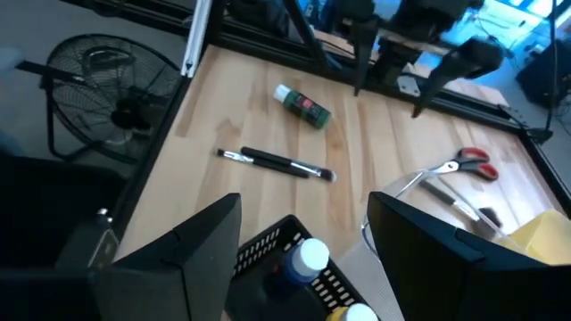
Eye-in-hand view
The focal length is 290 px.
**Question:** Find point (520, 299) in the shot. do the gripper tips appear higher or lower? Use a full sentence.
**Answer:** The gripper tips are higher in the shot.

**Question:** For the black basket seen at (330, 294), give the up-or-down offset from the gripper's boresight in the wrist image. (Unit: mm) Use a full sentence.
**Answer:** Aligning the fingers with the black basket, as seen in the wrist camera, takes a vertical move of 184 mm down.

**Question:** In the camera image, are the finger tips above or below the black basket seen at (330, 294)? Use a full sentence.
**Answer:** In the camera image, the finger tips are above the black basket seen at (330, 294).

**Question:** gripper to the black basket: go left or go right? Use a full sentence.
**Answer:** Relative to the gripper, the black basket is on the right.

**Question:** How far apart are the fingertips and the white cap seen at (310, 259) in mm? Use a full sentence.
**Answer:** The distance separating the white cap seen at (310, 259) from the fingertips is 146 mm.

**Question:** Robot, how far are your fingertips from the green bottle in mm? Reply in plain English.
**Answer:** Straight-line range from the fingertips to the green bottle: 382 mm.

